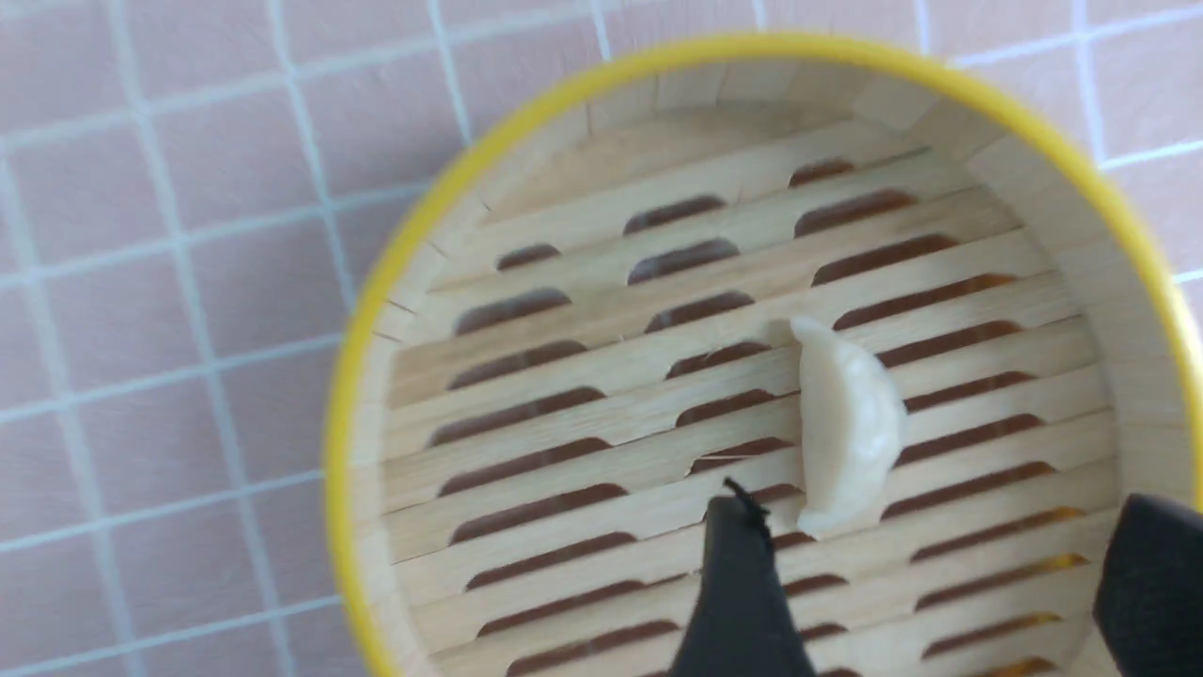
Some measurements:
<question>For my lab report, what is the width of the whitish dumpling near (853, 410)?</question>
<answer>about 0.025 m</answer>
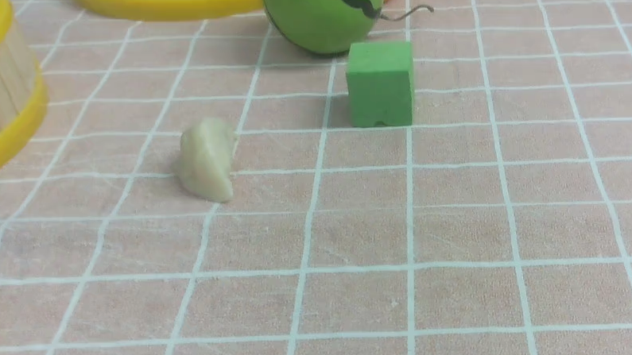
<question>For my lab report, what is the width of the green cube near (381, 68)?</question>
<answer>about 0.035 m</answer>
